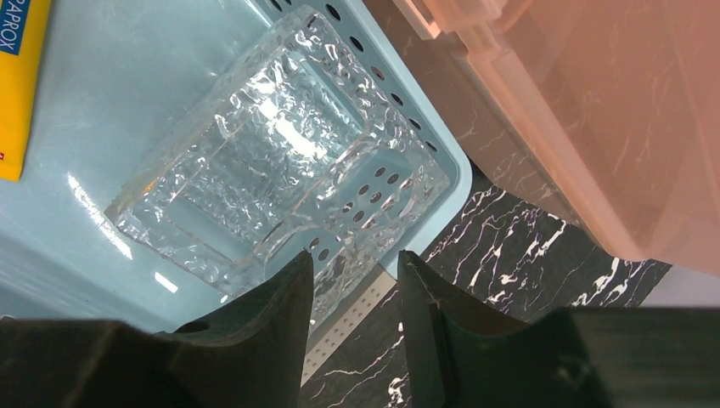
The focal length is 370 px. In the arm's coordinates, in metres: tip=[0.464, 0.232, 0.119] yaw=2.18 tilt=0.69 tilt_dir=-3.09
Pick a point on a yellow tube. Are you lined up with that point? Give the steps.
Yellow tube: pixel (19, 47)
Going straight down, the gripper lands at: (295, 197)
Gap right in the image: about -0.113 m
Gap up in the image: about 0.080 m
Image right, in the arm's axes = (cos(yaw), sin(yaw)) = (cos(2.18), sin(2.18)) = (-0.572, 0.820)
Image up, in the arm's axes = (-sin(yaw), cos(yaw)) = (-0.820, -0.572)
Move = gap right * image right + gap up * image up = -0.113 * (-0.572, 0.820) + 0.080 * (-0.820, -0.572) = (-0.001, -0.138) m
New position = tip + move = (0.464, 0.232) + (-0.001, -0.138) = (0.463, 0.094) m
Length of the move = sqrt((-0.001)^2 + (-0.138)^2) = 0.138 m
Lined up (within 0.02 m)? 0.138 >= 0.02, so no
